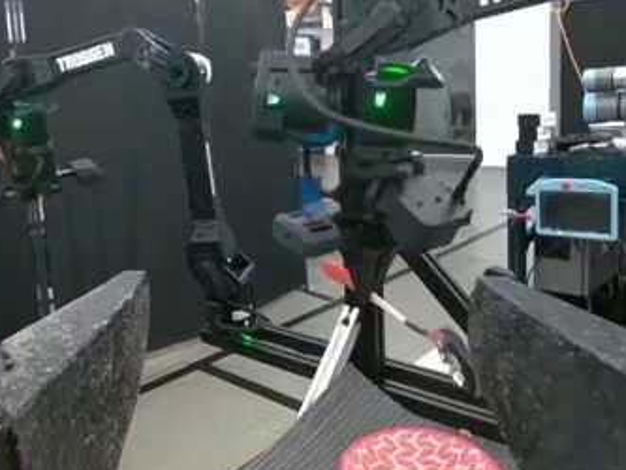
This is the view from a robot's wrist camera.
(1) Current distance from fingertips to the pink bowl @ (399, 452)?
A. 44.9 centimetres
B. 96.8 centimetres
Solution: A
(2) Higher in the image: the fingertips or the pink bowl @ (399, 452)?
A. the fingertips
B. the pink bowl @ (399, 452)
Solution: A
